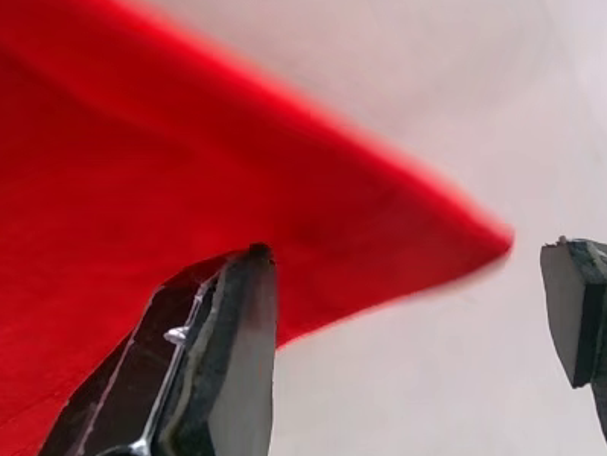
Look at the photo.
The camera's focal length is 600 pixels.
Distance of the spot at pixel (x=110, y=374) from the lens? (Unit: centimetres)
The camera is 6.7 cm from the spot at pixel (x=110, y=374).
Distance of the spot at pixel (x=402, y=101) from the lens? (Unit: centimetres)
The camera is 11.1 cm from the spot at pixel (x=402, y=101).
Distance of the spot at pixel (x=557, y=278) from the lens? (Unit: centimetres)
The camera is 9.4 cm from the spot at pixel (x=557, y=278).
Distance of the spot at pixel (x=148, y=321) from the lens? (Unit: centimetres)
The camera is 7.4 cm from the spot at pixel (x=148, y=321).
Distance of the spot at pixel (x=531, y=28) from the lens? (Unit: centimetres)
The camera is 12.5 cm from the spot at pixel (x=531, y=28).
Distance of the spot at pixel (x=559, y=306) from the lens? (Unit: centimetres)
The camera is 9.4 cm from the spot at pixel (x=559, y=306).
